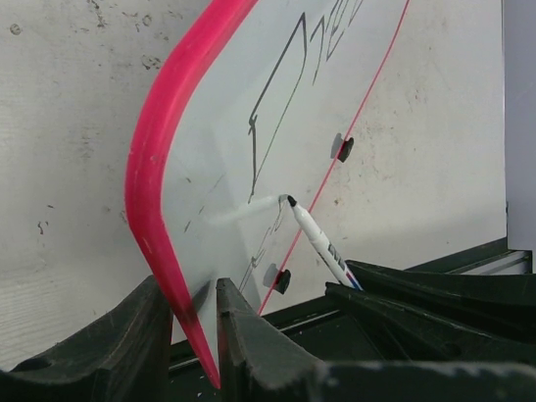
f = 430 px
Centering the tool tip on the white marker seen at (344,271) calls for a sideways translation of 94 mm to the right.
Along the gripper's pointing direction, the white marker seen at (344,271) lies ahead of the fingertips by 76 mm.
